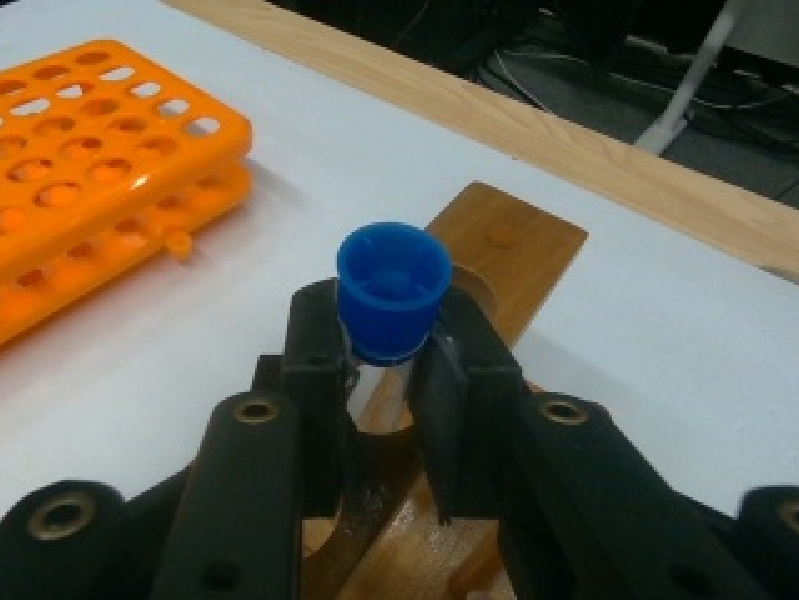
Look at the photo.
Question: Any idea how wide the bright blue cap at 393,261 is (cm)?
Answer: Measured across, the bright blue cap at 393,261 comes to 1.3 cm.

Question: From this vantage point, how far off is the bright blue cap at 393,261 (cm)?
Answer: Looking through the camera, the bright blue cap at 393,261 is about 7.0 cm away.

